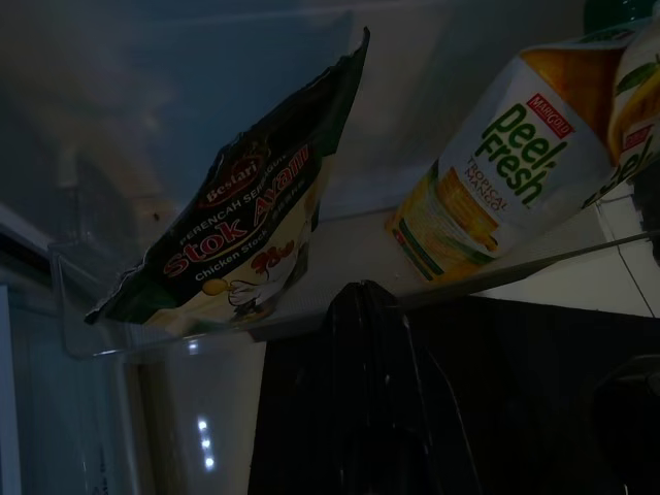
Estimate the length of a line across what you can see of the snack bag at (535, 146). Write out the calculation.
Actual size ≈ 6.7 cm
Edges: (492, 84), (580, 210)
Apparent size = √((580 - 492)² + (210 - 84)²) = 154 px
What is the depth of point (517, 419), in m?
0.623
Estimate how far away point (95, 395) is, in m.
0.455
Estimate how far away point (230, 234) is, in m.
0.186
